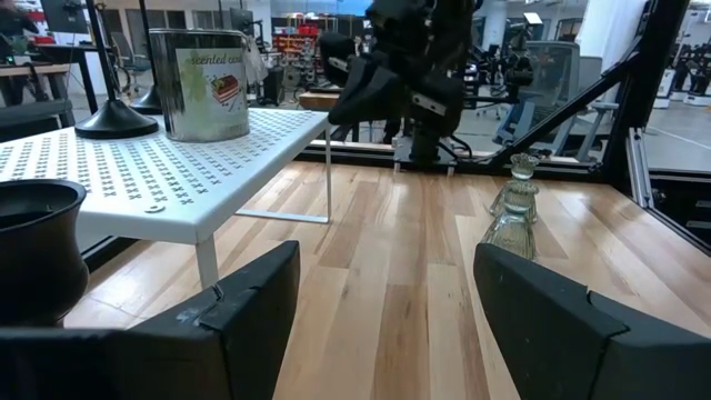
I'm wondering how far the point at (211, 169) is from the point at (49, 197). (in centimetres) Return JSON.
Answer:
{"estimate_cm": 9.5}
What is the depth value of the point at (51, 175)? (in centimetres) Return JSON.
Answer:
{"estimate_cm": 25.0}
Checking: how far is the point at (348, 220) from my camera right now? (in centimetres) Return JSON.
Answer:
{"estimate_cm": 51.9}
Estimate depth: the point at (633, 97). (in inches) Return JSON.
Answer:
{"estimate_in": 26.0}
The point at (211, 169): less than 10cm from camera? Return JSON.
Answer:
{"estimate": false}
